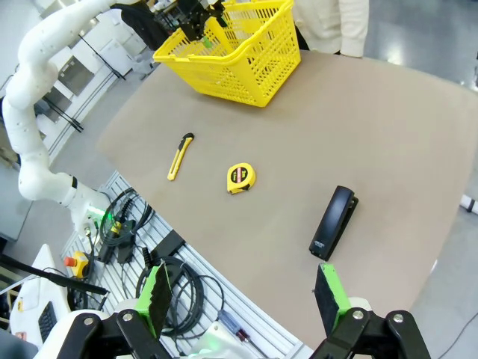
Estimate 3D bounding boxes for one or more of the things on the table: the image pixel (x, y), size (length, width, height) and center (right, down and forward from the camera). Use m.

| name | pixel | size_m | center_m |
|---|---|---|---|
| black stapler | [343, 203] | [0.114, 0.034, 0.053] | [0.152, 0.072, 0.403] |
| yellow tape measure | [240, 176] | [0.059, 0.057, 0.023] | [0.009, -0.001, 0.553] |

